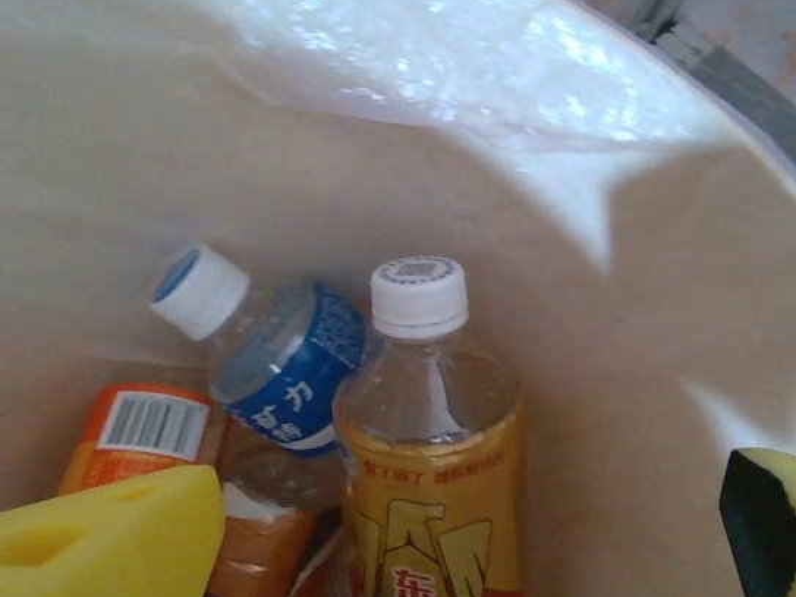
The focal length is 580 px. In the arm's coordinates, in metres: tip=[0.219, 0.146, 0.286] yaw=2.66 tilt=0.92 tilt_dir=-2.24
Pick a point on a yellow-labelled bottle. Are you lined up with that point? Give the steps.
Yellow-labelled bottle: pixel (433, 455)
Spot straight below the gripper: (410, 506)
Gap right in the picture ≈ 0.005 m
Gap up in the picture ≈ 0.013 m
Picture right, in the arm's axes = (cos(yaw), sin(yaw)) = (cos(2.66), sin(2.66)) = (-0.886, 0.463)
Picture up, in the arm's axes = (-sin(yaw), cos(yaw)) = (-0.463, -0.886)
Move = gap right × picture right + gap up × picture up = 0.005 × (-0.886, 0.463) + 0.013 × (-0.463, -0.886) = (-0.010, -0.009) m
New position = tip + move = (0.219, 0.146) + (-0.010, -0.009) = (0.209, 0.137) m
Length of the move = √((-0.010)² + (-0.009)²) = 0.013 m
Lined up (within 0.02 m)? 0.013 < 0.02, so yes
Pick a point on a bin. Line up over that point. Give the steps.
Bin: pixel (660, 352)
Spot straight below the gripper: (410, 506)
Gap right in the picture ≈ 0.059 m
Gap up in the picture ≈ 0.036 m
Picture right, in the arm's axes = (cos(yaw), sin(yaw)) = (cos(2.66), sin(2.66)) = (-0.886, 0.463)
Picture up, in the arm's axes = (-sin(yaw), cos(yaw)) = (-0.463, -0.886)
Move = gap right × picture right + gap up × picture up = 0.059 × (-0.886, 0.463) + 0.036 × (-0.463, -0.886) = (-0.069, -0.005) m
New position = tip + move = (0.219, 0.146) + (-0.069, -0.005) = (0.150, 0.141) m
Length of the move = √((-0.069)² + (-0.005)²) = 0.069 m
Lined up before moving (within 0.02 m)? 0.069 ≥ 0.02, so no
